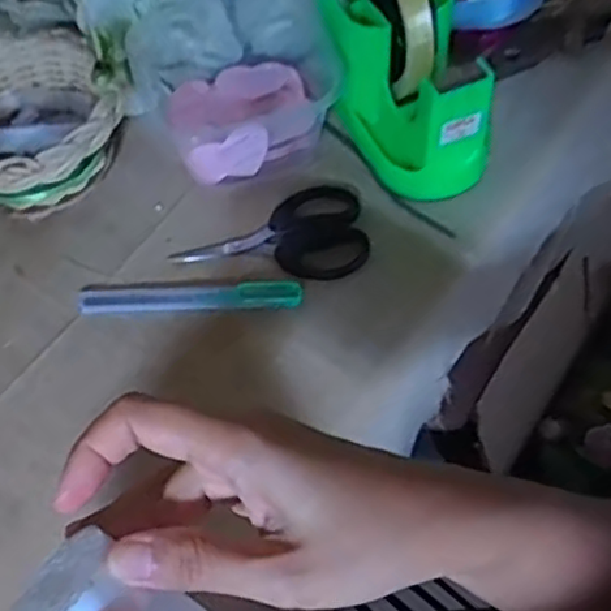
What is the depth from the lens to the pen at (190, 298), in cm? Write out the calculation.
Edges: (77, 301), (304, 294)
True size across the line of sight ≈ 13.1 cm
Apparent size = sqrt((304 - 77)^2 + (301 - 294)^2) = 227 px
Focal length ≈ 830 px
Distance = focal length * true size / apparent size = 830 * 13.1 / 227 = 47.9 cm
